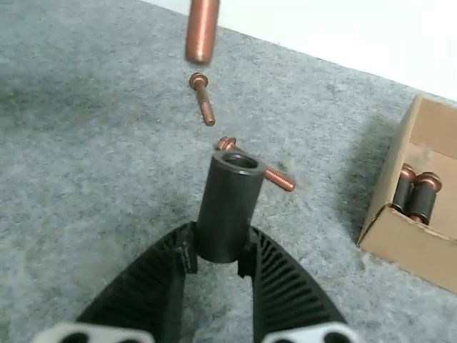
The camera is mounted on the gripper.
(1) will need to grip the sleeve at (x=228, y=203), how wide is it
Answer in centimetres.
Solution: 1.8 centimetres.
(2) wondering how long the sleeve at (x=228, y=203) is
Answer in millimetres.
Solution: 40 millimetres.
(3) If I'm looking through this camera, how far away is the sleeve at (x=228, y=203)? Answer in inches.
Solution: 4.1 inches.
